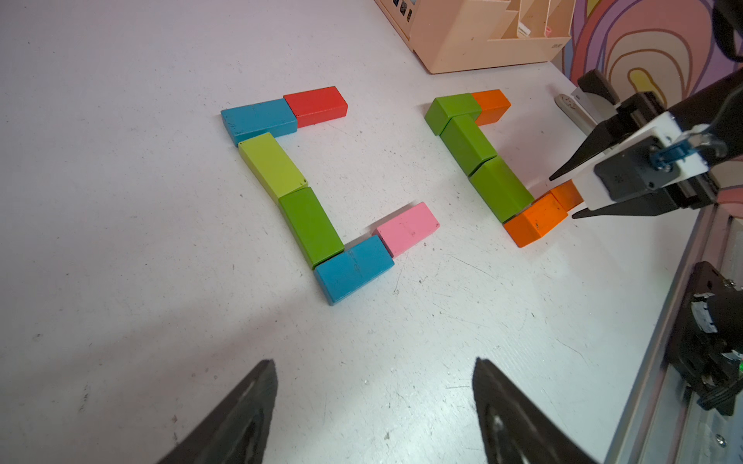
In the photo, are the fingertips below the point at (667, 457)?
No.
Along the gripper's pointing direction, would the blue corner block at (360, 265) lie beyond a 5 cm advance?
Yes.
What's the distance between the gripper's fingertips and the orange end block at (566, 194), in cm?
31 cm.
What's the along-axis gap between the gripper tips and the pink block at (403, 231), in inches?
6 in.
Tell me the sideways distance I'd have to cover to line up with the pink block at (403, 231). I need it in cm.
Right 3 cm.
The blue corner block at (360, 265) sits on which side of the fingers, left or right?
Left.
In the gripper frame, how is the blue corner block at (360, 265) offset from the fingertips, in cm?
Left 1 cm, down 3 cm and forward 11 cm.
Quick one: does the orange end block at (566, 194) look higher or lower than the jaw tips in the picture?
Higher.
